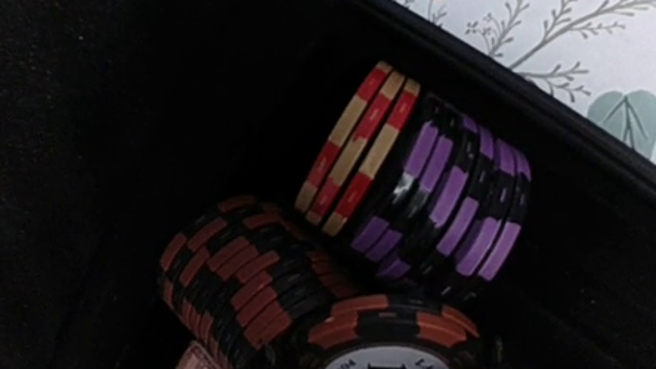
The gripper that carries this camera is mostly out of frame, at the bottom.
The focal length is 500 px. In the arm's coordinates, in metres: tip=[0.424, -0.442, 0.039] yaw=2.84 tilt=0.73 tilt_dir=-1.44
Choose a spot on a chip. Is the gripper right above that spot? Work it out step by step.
Chip: pixel (384, 362)
Spot straight below the gripper: (387, 366)
Error right in the picture: about 0.003 m
Error up in the picture: about 0.004 m
Picture right, in the arm's axes = (cos(yaw), sin(yaw)) = (cos(2.84), sin(2.84)) = (-0.955, 0.297)
Picture up, in the arm's axes = (-sin(yaw), cos(yaw)) = (-0.297, -0.955)
Move = error right * picture right + error up * picture up = 0.003 * (-0.955, 0.297) + 0.004 * (-0.297, -0.955) = (-0.004, -0.003) m
Goal = tip + move = (0.424, -0.442) + (-0.004, -0.003) = (0.420, -0.445) m
Distance to move = sqrt((-0.004)^2 + (-0.003)^2) = 0.005 m
Lined up (within 0.02 m)? 0.005 < 0.02, so yes
